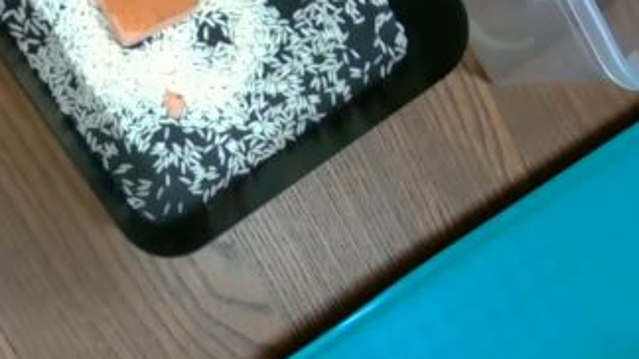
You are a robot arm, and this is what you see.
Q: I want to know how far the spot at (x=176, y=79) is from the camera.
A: 30.6 centimeters
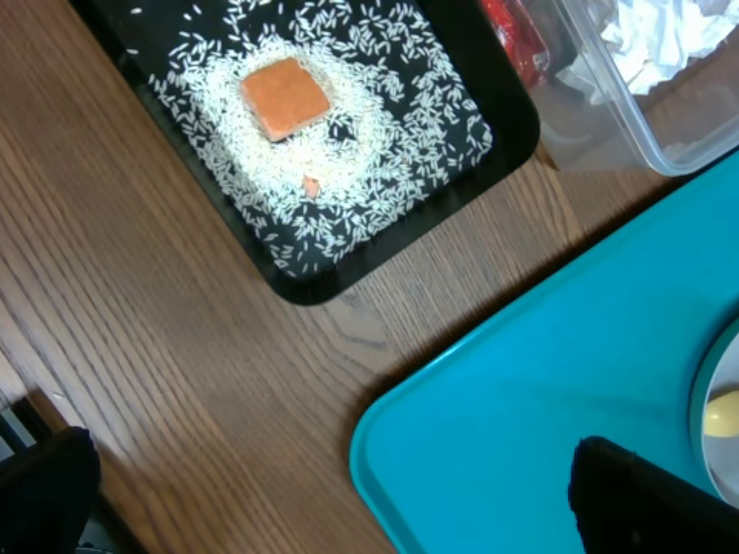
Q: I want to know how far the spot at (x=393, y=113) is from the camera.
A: 31.7 centimeters
